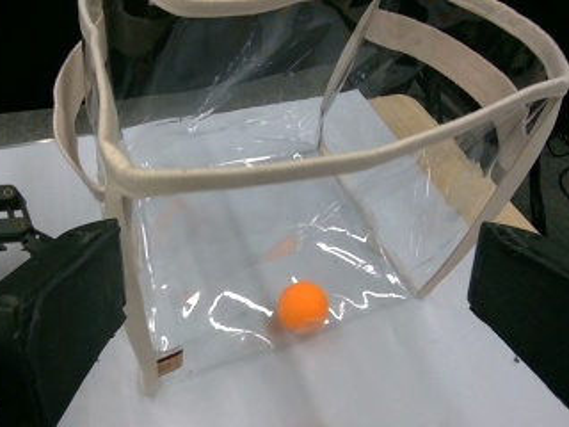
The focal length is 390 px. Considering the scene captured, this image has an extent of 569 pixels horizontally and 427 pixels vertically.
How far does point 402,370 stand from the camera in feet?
1.03

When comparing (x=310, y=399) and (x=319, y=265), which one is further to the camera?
(x=319, y=265)

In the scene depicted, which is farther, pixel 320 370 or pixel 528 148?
pixel 320 370

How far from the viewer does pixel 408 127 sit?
0.50m

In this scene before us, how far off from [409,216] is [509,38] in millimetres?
187

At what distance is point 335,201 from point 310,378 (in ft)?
0.59

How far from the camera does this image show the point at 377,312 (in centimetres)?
34.1

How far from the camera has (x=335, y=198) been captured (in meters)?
0.41

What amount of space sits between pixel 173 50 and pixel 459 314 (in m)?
0.32

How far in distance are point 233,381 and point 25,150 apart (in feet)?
1.03

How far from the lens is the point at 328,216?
39.4 cm

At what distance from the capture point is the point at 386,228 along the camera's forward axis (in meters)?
0.39

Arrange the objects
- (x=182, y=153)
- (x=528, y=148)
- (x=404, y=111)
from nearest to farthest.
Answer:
(x=528, y=148) → (x=182, y=153) → (x=404, y=111)

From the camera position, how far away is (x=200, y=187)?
120mm

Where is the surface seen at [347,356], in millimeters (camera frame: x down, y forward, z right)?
(115, 314, 50)

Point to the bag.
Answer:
(315, 178)

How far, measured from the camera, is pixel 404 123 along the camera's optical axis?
504 millimetres

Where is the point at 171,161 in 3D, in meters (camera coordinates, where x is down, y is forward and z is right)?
(-0.056, 0.404, -0.120)
